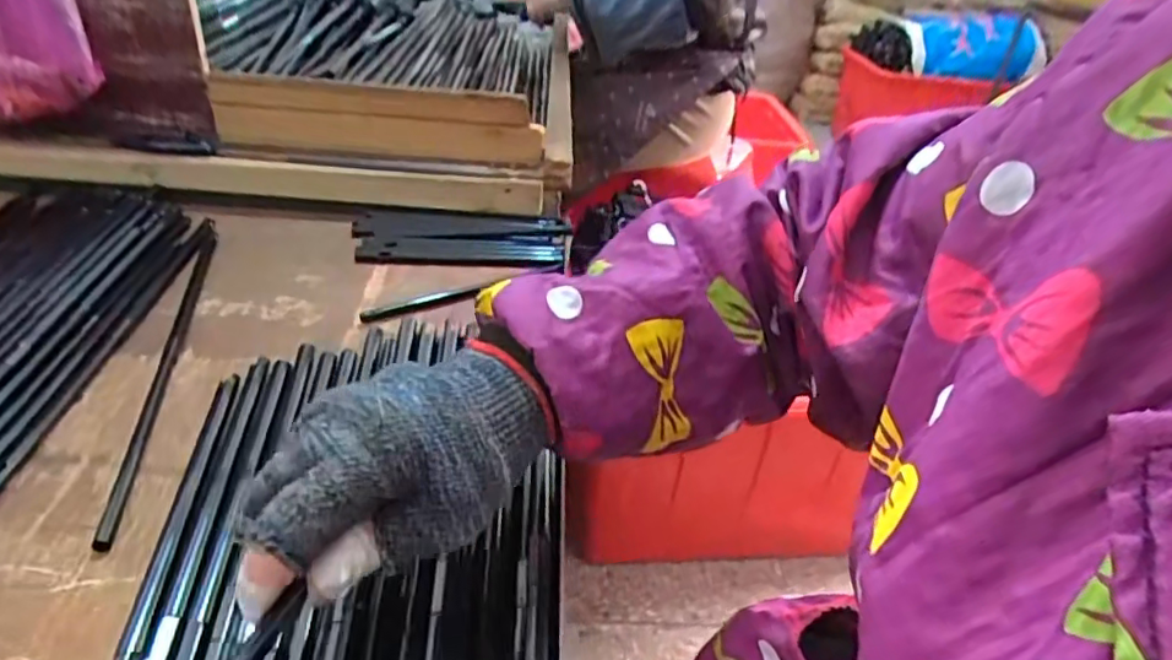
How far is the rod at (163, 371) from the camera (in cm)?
49.4
